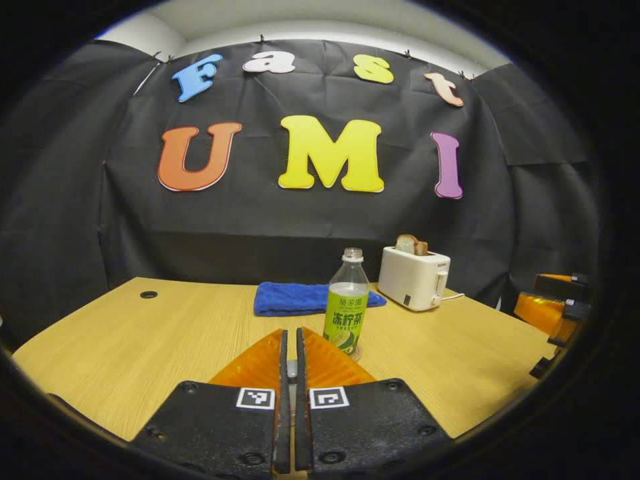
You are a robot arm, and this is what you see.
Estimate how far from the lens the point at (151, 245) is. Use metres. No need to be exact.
Depth: 0.55 m.
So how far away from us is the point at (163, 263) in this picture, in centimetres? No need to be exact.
Roughly 57 cm from the viewpoint.
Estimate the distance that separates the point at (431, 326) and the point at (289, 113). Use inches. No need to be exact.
They're about 32 in apart.
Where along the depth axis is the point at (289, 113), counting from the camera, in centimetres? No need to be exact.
The point at (289, 113) sits about 61 cm away.
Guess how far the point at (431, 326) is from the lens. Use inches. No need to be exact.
The depth is 16 in.
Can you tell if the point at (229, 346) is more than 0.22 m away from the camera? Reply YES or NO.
YES.
